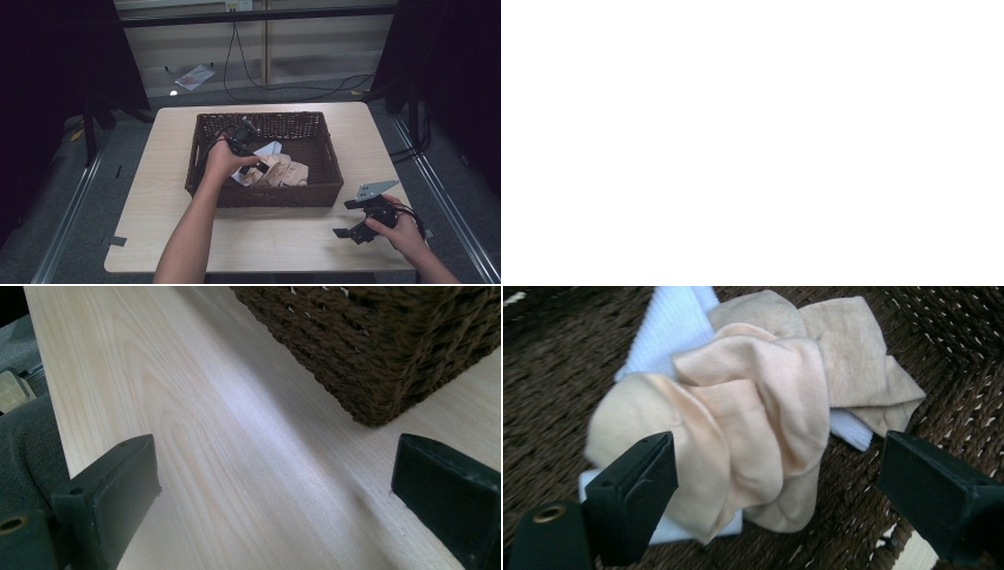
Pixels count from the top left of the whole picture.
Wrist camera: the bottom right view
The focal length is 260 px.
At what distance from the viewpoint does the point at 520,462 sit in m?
0.150

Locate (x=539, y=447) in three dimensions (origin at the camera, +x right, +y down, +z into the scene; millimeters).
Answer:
(-130, 12, 154)

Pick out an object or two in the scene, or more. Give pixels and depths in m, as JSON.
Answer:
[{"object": "white ribbed cloth", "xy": [671, 327], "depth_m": 0.158}]

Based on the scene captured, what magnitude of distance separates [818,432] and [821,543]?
0.291ft

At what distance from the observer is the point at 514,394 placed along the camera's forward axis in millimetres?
156

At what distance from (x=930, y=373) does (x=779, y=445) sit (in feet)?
0.590

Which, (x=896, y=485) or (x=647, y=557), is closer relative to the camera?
(x=896, y=485)

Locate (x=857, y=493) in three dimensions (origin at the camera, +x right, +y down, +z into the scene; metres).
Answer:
(0.078, 0.049, 0.191)

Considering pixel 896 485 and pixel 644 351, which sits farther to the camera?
pixel 644 351

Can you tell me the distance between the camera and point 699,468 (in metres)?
0.126

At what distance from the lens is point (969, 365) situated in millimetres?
219

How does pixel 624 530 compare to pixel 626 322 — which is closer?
pixel 624 530

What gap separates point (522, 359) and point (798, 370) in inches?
6.72

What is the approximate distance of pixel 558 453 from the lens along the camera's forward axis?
0.509 feet

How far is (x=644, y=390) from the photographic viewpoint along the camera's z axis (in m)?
0.132

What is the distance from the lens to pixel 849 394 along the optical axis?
7.27 inches

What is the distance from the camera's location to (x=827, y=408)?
131mm
